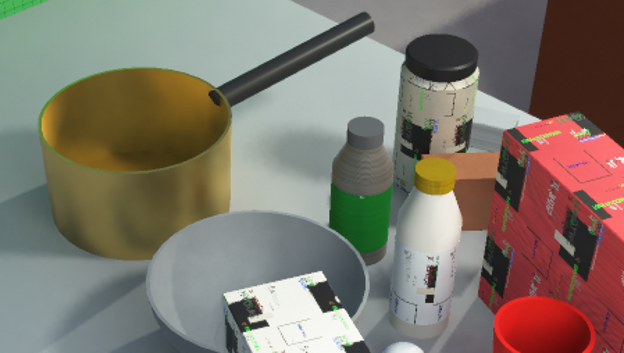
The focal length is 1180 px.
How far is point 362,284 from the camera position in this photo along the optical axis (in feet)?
3.013

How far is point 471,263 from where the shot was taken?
1032 millimetres

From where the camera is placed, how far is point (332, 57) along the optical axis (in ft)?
4.294

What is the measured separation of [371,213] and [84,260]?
252 millimetres

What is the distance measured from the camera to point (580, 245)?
844 mm

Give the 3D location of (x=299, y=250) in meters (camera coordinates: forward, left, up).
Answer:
(0.977, 0.010, -0.061)

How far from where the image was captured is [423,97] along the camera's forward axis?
1039 millimetres

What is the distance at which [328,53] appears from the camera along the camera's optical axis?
111.3 centimetres

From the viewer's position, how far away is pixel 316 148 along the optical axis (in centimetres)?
116.7

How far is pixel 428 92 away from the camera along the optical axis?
1.034 meters

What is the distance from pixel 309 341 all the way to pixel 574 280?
0.786ft

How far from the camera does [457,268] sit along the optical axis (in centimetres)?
102.6

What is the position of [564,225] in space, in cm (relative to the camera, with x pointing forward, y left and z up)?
(85.6, -17.8, -3.5)

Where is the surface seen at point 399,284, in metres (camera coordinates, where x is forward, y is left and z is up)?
(0.933, -0.068, -0.084)
